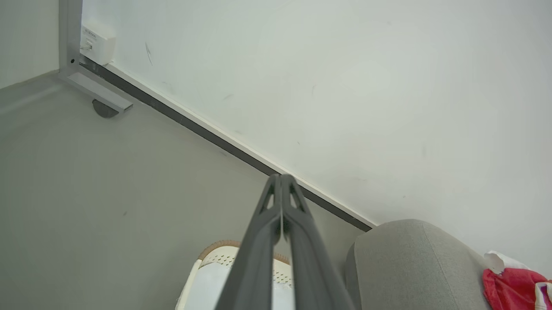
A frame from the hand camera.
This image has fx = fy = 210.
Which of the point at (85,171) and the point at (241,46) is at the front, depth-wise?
The point at (85,171) is the nearer one.
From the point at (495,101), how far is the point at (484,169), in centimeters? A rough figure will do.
It's about 26 cm.
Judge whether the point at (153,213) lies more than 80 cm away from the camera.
No.
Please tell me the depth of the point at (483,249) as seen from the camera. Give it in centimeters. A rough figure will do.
95 cm.
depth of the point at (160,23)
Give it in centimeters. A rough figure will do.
The depth is 58 cm.
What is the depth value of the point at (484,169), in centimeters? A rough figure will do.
I'd say 71 cm.
